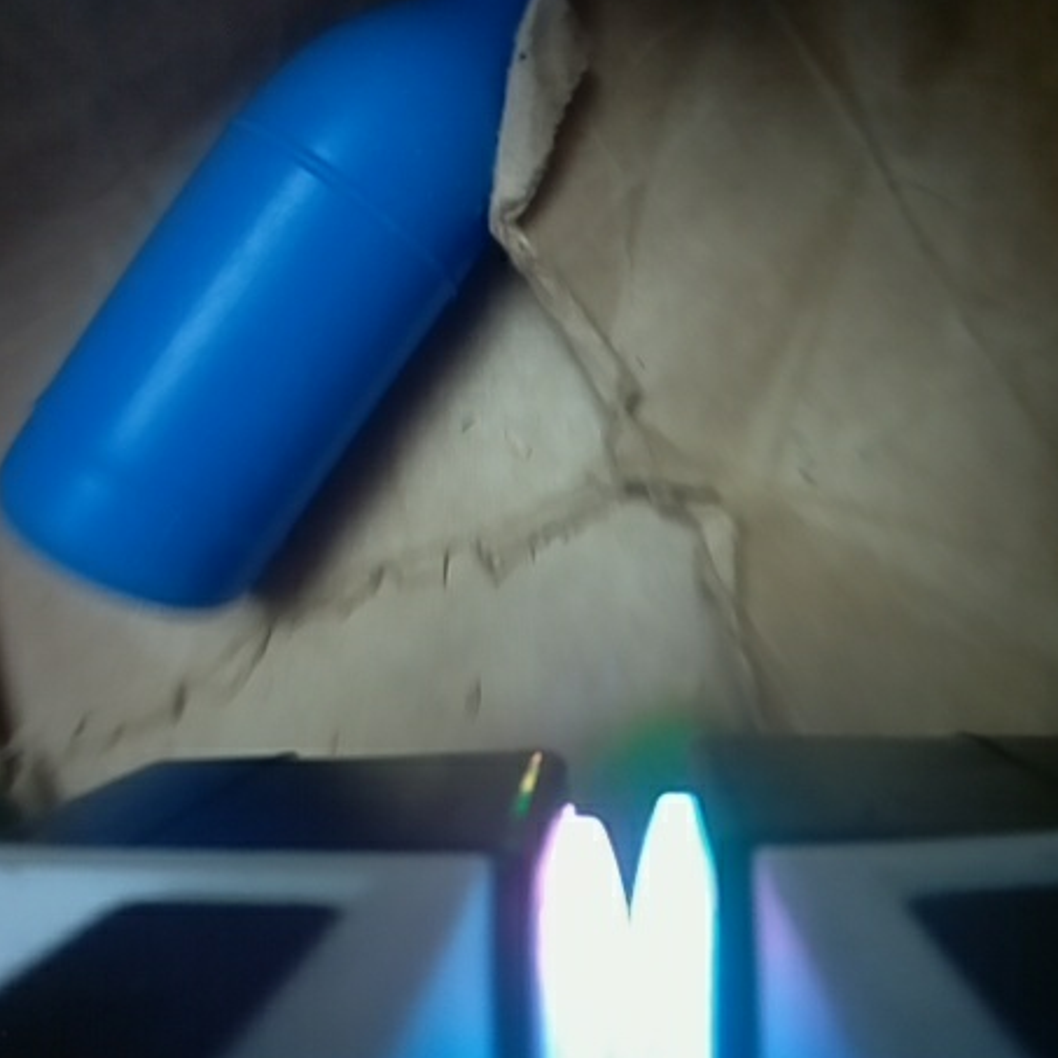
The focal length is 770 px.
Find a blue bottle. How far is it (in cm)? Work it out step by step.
Location: (269, 311)
Opposite edges: (188, 186), (417, 344)
Apparent size = √((417 - 188)² + (344 - 186)²) = 278 px
Real size ≈ 3.3 cm
Depth = focal length · real size / apparent size = 770 · 3.3 / 278 = 9.1 cm
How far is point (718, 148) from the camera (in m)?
0.11
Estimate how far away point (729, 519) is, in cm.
11.0
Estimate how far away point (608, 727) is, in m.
0.11
